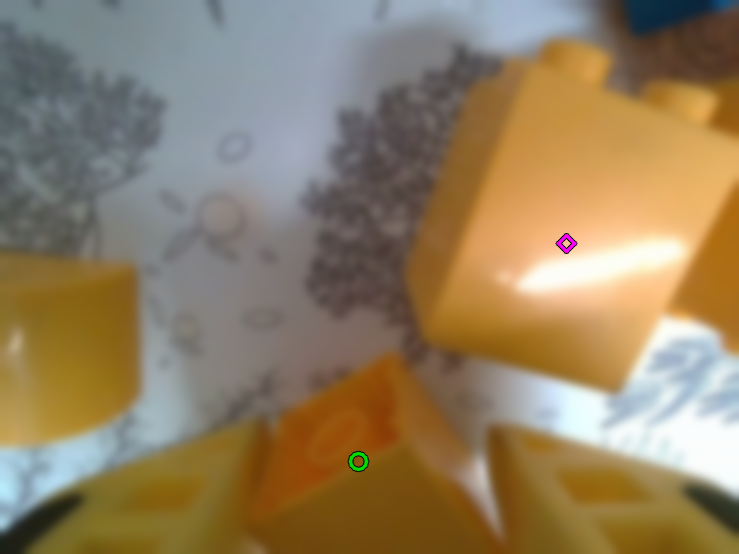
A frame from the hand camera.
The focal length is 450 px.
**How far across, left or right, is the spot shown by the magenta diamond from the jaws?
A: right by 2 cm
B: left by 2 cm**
A

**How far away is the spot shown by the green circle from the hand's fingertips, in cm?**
2 cm.

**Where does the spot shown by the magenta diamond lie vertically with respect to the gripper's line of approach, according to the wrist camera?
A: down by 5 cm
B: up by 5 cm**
B

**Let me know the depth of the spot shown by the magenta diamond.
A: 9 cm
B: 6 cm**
B

